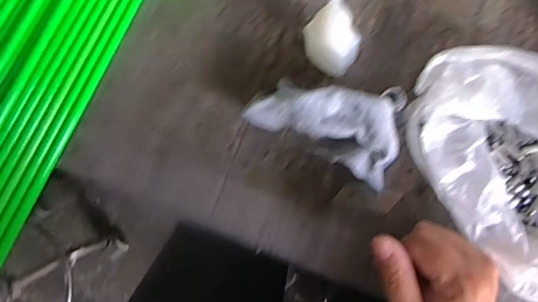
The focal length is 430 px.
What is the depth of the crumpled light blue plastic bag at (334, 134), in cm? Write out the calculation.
Edges: (243, 110), (384, 187)
Real size ≈ 11.5 cm
Apparent size = √((384 − 243)² + (187 − 110)²) = 161 px
Depth = focal length × real size / apparent size = 430 × 11.5 / 161 = 30.7 cm
